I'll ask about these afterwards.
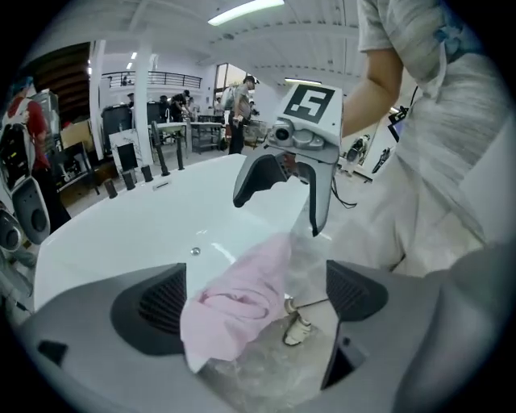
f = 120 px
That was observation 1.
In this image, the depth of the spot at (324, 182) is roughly 6 in.
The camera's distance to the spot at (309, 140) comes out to 6 in.
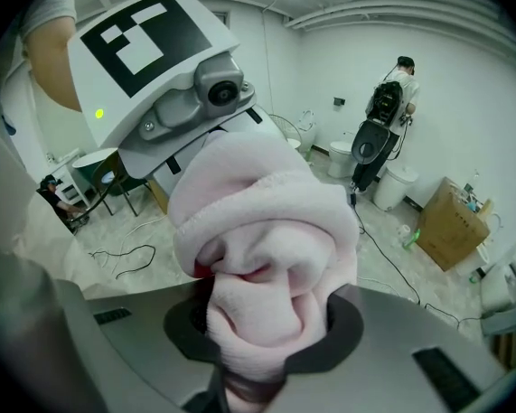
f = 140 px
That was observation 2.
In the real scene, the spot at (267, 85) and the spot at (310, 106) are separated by 37 in, point to point.
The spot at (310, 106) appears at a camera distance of 89 in.
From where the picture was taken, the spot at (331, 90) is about 69 in away.
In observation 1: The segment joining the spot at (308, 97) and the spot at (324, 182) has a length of 5 in.
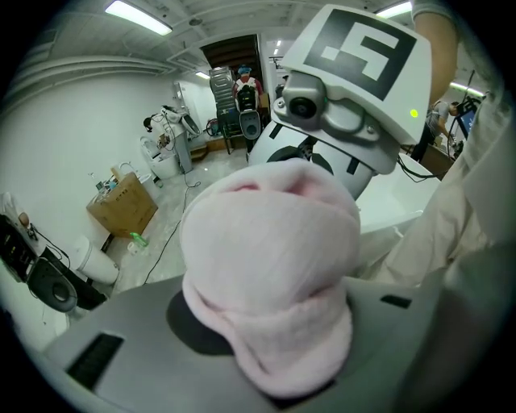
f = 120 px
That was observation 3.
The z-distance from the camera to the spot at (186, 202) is 60 in.
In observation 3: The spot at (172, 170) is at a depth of 85 in.
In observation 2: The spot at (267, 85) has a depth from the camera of 80 in.
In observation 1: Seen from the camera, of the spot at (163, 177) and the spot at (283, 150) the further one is the spot at (163, 177).
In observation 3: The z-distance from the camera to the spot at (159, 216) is 55 in.
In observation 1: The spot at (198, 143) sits 116 in from the camera.
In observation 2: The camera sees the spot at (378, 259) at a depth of 33 in.
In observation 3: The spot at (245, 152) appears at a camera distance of 101 in.
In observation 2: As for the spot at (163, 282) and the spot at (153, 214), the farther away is the spot at (153, 214).
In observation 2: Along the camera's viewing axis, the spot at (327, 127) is 85 in out.
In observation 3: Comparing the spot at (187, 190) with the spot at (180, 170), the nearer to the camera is the spot at (187, 190).
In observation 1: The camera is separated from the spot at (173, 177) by 24 in.
